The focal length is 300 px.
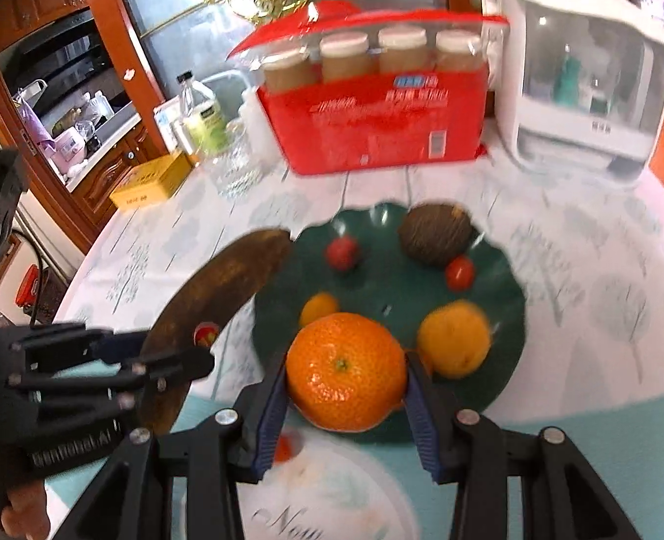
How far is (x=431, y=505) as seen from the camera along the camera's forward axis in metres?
0.161

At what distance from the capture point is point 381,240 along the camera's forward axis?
0.309m

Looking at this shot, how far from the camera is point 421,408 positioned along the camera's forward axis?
0.084m

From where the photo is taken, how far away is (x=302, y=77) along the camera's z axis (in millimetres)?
295

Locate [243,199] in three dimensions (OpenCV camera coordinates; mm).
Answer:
(-134, -108, 434)

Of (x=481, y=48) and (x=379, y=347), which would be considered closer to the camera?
(x=379, y=347)

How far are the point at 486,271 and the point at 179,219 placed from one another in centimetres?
44.9

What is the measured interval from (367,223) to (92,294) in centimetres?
46.8

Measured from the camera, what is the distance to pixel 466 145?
35.6 cm

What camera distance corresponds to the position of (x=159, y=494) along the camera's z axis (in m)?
0.053

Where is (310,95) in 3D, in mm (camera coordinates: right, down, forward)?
(-27, -202, 307)

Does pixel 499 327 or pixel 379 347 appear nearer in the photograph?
pixel 379 347

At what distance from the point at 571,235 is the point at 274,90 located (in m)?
0.390

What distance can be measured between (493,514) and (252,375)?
0.248 metres

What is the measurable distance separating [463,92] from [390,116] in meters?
0.096

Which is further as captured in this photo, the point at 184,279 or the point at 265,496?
the point at 184,279

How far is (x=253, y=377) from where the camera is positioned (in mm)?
256

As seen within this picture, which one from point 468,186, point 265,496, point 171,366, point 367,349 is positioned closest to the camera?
point 367,349

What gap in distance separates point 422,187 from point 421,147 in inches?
2.29

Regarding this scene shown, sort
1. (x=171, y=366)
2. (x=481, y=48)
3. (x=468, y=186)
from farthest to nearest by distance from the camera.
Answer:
(x=468, y=186), (x=481, y=48), (x=171, y=366)

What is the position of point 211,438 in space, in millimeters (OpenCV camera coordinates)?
(-33, 44, 66)

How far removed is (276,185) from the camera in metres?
0.436

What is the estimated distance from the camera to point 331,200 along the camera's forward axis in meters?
0.385
